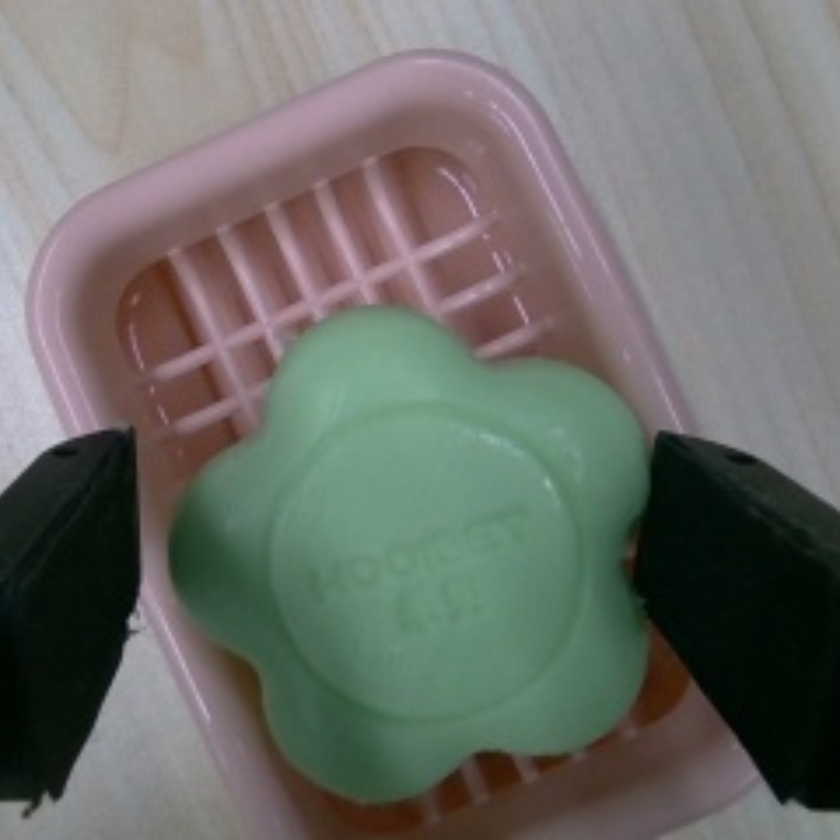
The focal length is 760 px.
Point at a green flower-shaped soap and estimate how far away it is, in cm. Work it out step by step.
Pixel: (400, 533)
Endpoints: (409, 313), (409, 796)
Size in pixels = 796 - 313 = 483 px
True size ≈ 6.2 cm
Distance from the camera = focal length * true size / size in pixels = 760 * 6.2 / 483 = 9.8 cm
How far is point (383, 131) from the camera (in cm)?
11.5
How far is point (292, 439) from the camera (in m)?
0.096
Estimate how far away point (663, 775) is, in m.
0.114
